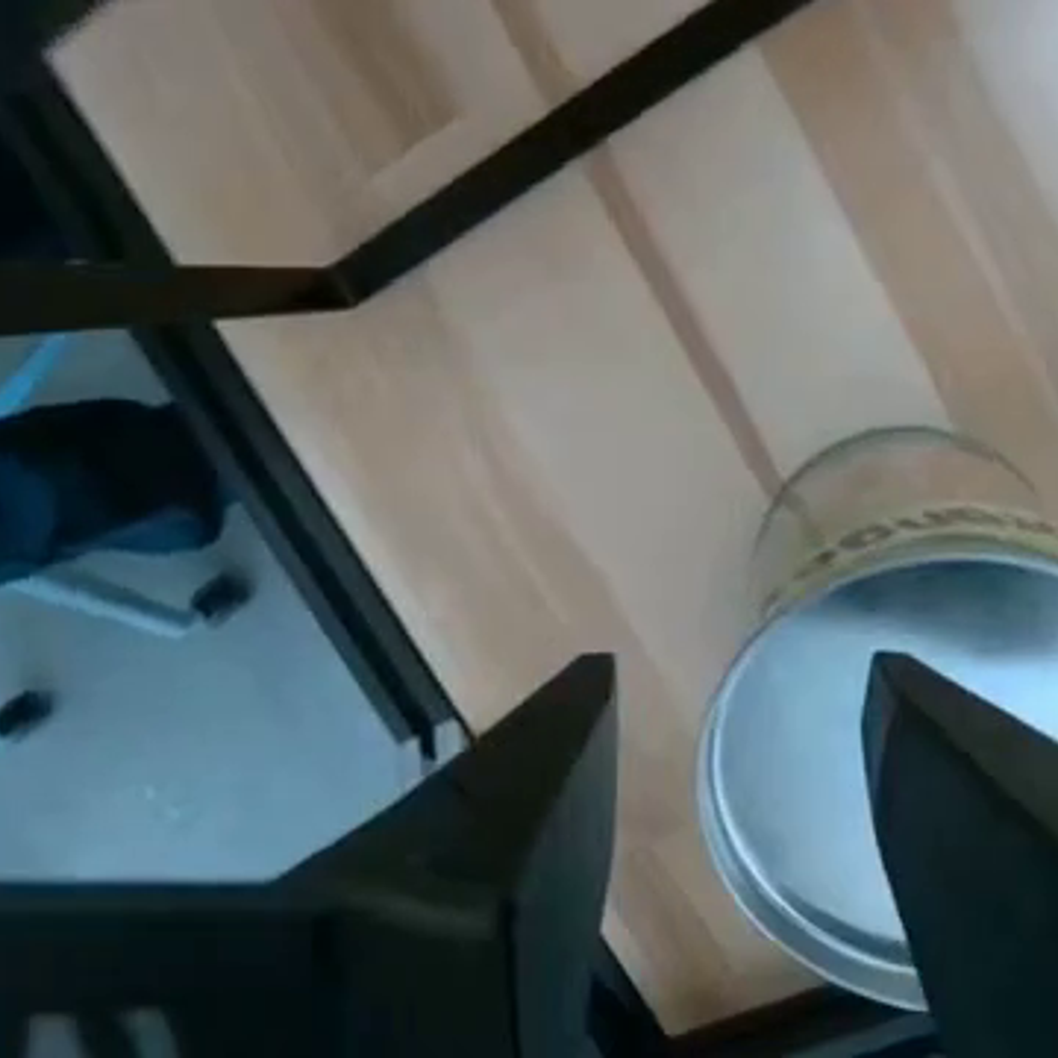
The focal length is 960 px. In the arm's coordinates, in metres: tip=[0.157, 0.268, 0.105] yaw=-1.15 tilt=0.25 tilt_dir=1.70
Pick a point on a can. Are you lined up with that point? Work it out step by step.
Can: pixel (918, 562)
Where the gripper would land: (812, 496)
Offset right in the image ≈ 0.020 m
Offset up in the image ≈ 0.008 m, ignoring height (the point only appears below the landing spot because of the viewpoint)
Image right, in the arm's axes = (cos(yaw), sin(yaw)) = (cos(-1.15), sin(-1.15)) = (0.408, -0.913)
Image up, in the arm's axes = (-sin(yaw), cos(yaw)) = (0.913, 0.408)
Move = offset right · image right + offset up · image up = 0.020 · (0.408, -0.913) + 0.008 · (0.913, 0.408) = (0.015, -0.015) m
Goal = tip + move = (0.157, 0.268) + (0.015, -0.015) = (0.172, 0.253) m
Distance to move = √(0.015² + (-0.015)²) = 0.021 m
Lined up (within 0.02 m)? 0.021 ≥ 0.02, so no
